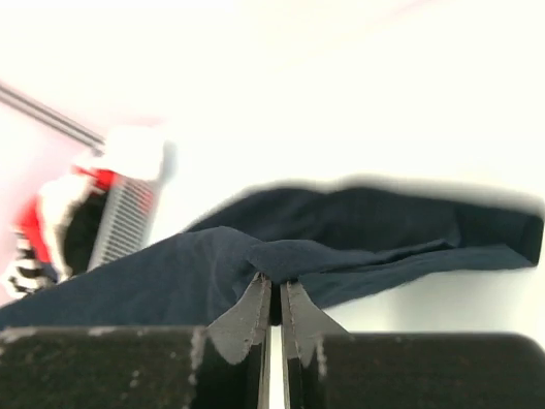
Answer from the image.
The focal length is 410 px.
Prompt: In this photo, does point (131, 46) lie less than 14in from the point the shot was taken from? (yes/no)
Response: No

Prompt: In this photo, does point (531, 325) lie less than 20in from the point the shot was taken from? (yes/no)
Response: Yes

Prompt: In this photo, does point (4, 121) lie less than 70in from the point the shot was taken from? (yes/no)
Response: Yes

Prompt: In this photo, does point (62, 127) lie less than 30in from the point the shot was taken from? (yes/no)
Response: No

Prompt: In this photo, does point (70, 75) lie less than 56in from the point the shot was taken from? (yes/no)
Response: Yes

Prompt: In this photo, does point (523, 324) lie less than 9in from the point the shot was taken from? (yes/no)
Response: No

